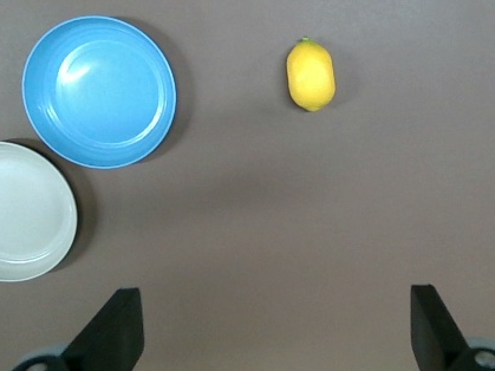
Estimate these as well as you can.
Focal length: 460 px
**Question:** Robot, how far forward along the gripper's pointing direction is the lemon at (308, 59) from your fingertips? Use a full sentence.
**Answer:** The lemon at (308, 59) lies ahead of the gripper tips, along the gripper axis, by 15.9 in.

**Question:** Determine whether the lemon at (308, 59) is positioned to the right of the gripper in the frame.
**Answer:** yes

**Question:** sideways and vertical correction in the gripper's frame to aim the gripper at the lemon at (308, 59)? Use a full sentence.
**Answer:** In the gripper frame, pointing the fingers straight at the lemon at (308, 59) calls for a shift of 0.6 in to the right and 3.7 in up.

